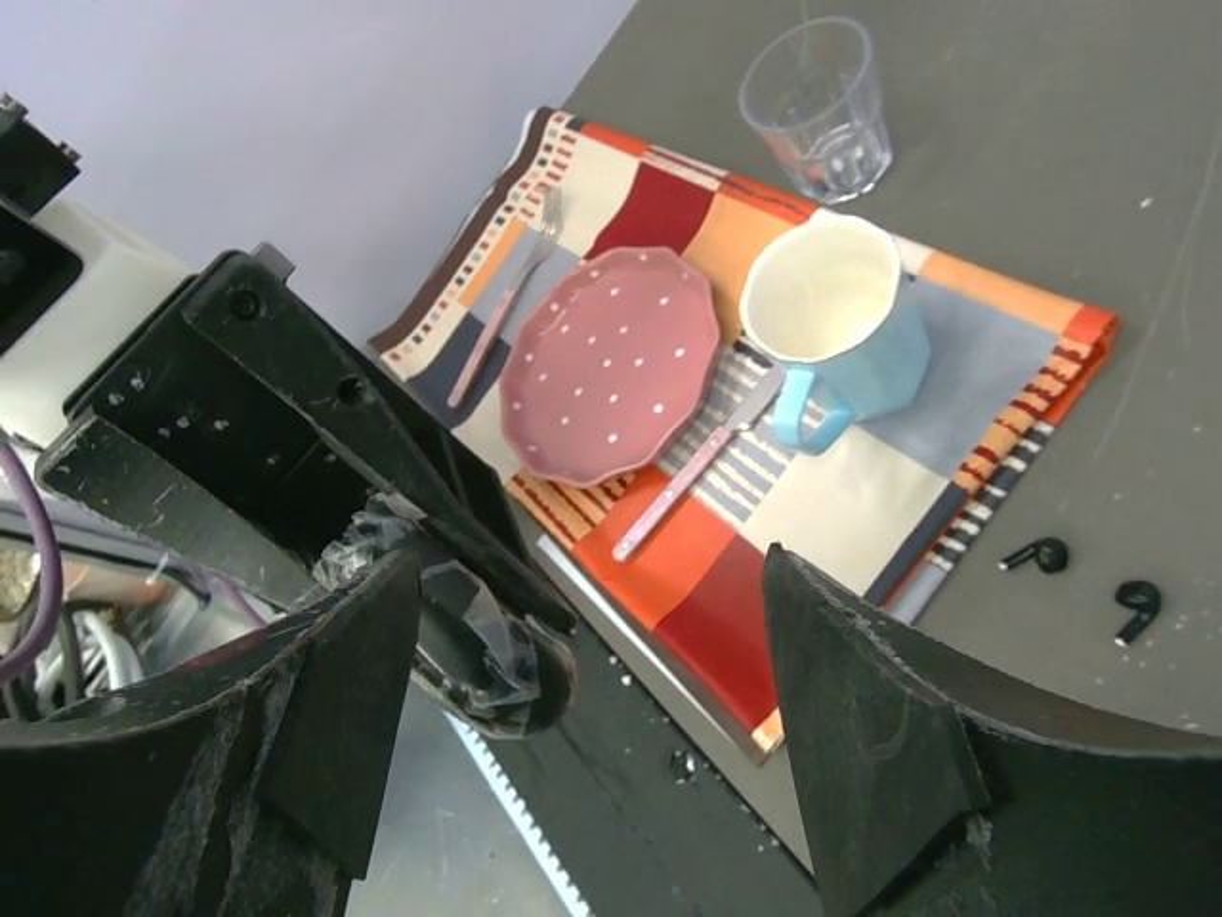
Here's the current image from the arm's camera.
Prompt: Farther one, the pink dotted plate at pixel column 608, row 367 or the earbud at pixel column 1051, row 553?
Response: The pink dotted plate, by depth.

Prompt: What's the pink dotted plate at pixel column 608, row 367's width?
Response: 19.4cm

